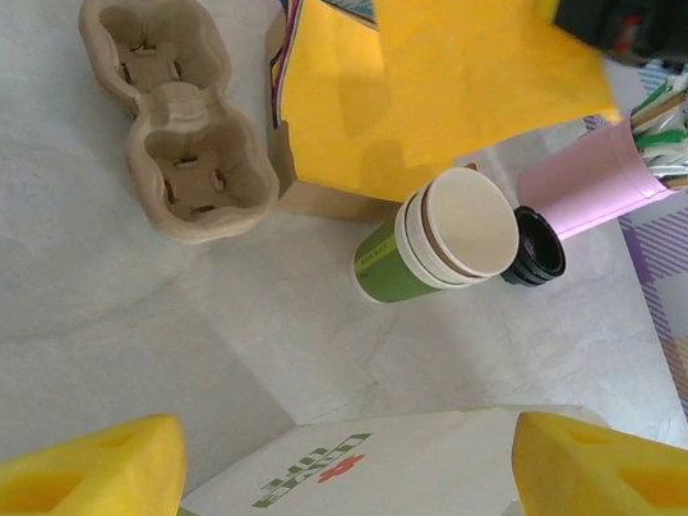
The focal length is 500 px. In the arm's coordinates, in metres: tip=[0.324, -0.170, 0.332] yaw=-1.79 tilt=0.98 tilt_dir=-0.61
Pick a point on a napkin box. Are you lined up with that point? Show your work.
Napkin box: pixel (326, 121)
Spot straight below the gripper: (118, 467)
Gap right in the image ≈ 0.127 m
Gap up in the image ≈ 0.300 m
Image right, in the arm's axes = (cos(yaw), sin(yaw)) = (cos(-1.79), sin(-1.79)) = (-0.217, -0.976)
Image up, in the arm's axes = (-sin(yaw), cos(yaw)) = (0.976, -0.217)
Move = gap right × image right + gap up × image up = 0.127 × (-0.217, -0.976) + 0.300 × (0.976, -0.217) = (0.265, -0.189) m
New position = tip + move = (0.324, -0.170) + (0.265, -0.189) = (0.589, -0.359) m
Distance to move = √(0.265² + (-0.189)²) = 0.325 m
Lined up (within 0.02 m)? 0.325 ≥ 0.02, so no
